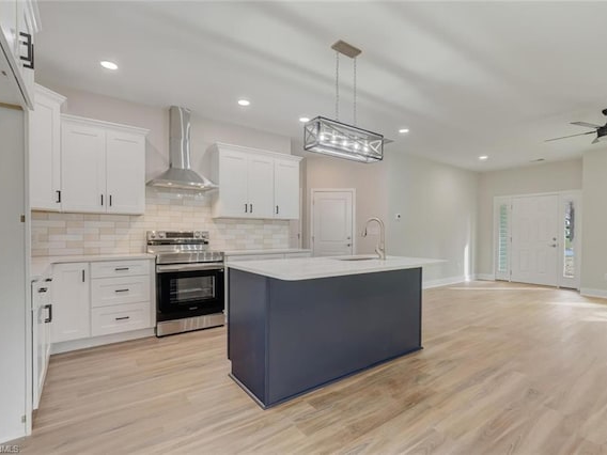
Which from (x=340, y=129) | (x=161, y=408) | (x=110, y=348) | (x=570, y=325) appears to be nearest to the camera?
(x=161, y=408)

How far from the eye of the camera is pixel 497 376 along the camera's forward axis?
2.63 meters

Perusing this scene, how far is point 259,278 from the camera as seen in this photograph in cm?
228

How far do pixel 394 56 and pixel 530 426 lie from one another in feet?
9.85

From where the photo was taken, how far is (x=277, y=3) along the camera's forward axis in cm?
222

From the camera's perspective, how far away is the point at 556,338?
139 inches

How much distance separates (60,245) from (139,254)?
0.78 m

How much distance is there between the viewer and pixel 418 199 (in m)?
6.67

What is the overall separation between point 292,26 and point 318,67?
0.65 metres

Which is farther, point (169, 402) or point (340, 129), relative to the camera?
point (340, 129)

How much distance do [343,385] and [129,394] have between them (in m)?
1.64

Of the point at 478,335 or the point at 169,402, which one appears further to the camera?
the point at 478,335

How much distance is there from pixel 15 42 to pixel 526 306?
654 cm

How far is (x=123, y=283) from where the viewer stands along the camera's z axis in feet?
11.6

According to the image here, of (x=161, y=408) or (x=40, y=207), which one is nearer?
(x=161, y=408)

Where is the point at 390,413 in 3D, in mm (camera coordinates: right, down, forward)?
(595, 1267, 2119)

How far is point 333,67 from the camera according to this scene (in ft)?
9.95

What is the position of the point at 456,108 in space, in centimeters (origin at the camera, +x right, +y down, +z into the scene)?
(198, -153, 398)

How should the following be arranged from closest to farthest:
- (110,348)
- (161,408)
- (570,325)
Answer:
(161,408) → (110,348) → (570,325)

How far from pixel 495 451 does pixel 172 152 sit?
4.36 meters

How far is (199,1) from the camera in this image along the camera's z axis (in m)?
2.23

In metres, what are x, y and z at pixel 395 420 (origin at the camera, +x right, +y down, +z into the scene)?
(0.61, 1.27, 2.05)

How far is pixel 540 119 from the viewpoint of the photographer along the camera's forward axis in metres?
4.27
